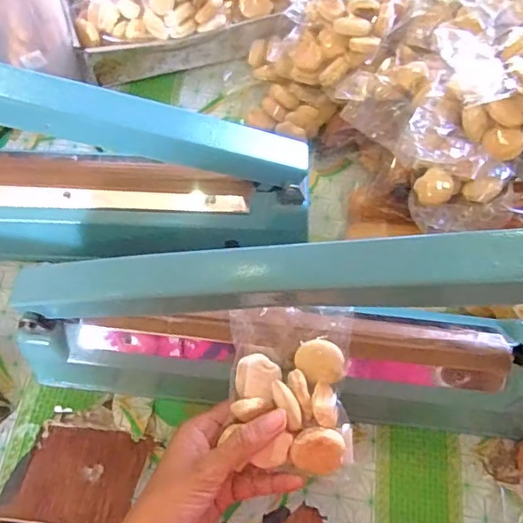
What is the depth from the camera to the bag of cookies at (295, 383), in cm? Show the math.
Opposite edges: (293, 307), (293, 473)
True size across the view ≈ 11.3 cm
Apparent size = 473 - 307 = 166 px
Focal length ≈ 530 px
Depth = focal length * true size / apparent size = 530 * 11.3 / 166 = 36.1 cm
